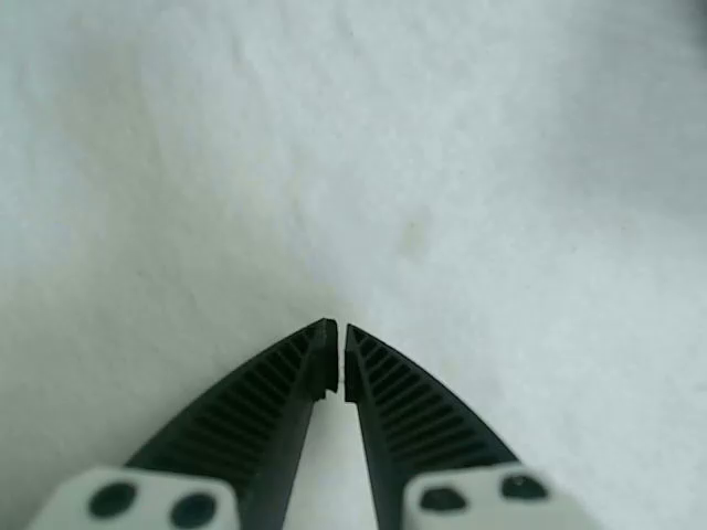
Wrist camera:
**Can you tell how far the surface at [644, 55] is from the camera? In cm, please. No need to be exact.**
It's roughly 14 centimeters from the lens.

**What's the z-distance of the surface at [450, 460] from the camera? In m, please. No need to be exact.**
The camera is 0.08 meters from the surface at [450, 460].

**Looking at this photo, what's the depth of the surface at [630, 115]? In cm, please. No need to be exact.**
14 centimeters from the camera.

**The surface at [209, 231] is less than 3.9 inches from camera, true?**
No.

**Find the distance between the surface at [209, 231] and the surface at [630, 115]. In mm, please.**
Approximately 124 millimeters.

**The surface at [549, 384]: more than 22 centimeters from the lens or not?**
No.

